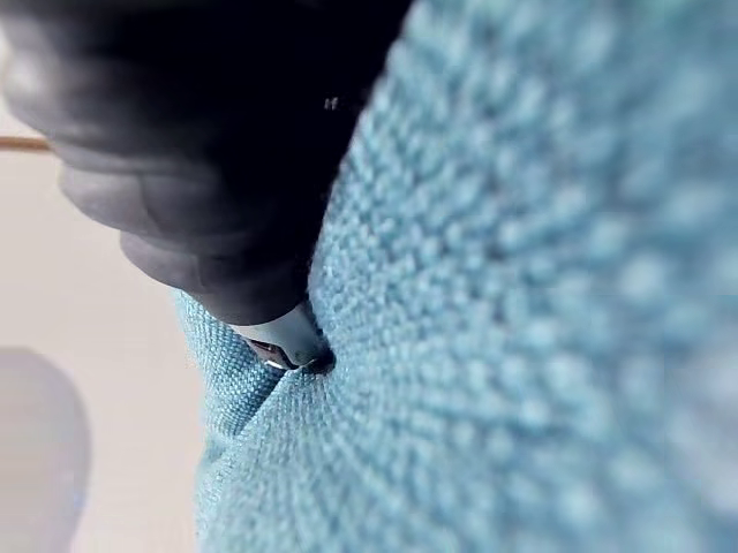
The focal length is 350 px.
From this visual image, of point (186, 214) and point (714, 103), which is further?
point (186, 214)

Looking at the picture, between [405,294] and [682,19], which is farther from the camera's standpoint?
[405,294]

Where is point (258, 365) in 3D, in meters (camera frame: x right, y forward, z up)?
(-0.026, 0.090, -0.019)

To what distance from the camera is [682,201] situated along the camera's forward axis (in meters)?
0.02

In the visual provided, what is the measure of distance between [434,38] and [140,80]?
0.03 meters

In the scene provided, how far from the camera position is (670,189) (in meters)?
0.02

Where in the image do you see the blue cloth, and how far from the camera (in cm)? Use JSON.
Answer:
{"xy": [519, 288], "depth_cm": 3.2}

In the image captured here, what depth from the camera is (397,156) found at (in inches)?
1.61

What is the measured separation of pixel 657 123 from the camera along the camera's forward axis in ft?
0.06

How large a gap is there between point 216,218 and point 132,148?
0.46 inches

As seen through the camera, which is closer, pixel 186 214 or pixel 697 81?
pixel 697 81

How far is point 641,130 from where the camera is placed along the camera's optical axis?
0.83 inches

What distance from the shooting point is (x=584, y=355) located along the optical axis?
27 mm

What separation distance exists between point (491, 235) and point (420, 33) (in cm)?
2.1

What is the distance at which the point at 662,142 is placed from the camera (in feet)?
0.07

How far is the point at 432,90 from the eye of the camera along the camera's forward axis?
0.116 feet

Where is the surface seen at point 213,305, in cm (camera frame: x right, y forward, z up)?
(-2.6, 6.3, -0.3)
